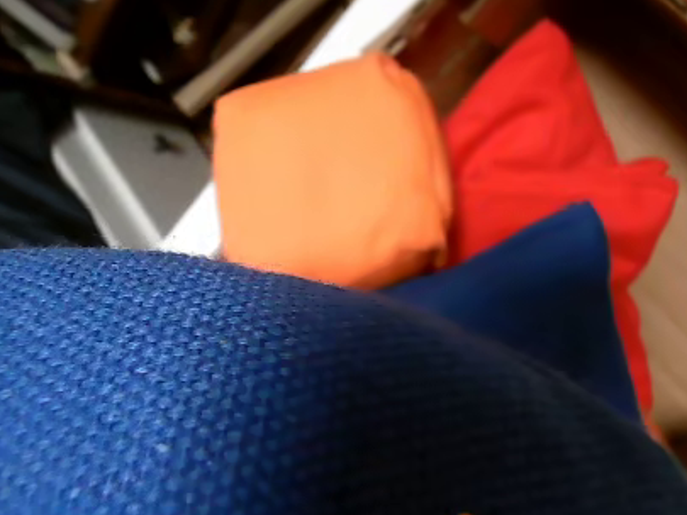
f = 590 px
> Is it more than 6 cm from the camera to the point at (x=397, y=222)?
yep
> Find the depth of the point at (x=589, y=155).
approx. 19.5 cm
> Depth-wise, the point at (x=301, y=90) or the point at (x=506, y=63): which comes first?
the point at (x=301, y=90)
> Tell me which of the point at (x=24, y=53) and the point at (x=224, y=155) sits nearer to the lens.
the point at (x=224, y=155)
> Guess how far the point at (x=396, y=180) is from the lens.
approx. 15.0 cm
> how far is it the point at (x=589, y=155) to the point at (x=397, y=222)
approx. 8.0 cm
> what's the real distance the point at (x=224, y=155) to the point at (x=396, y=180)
approx. 5.0 cm
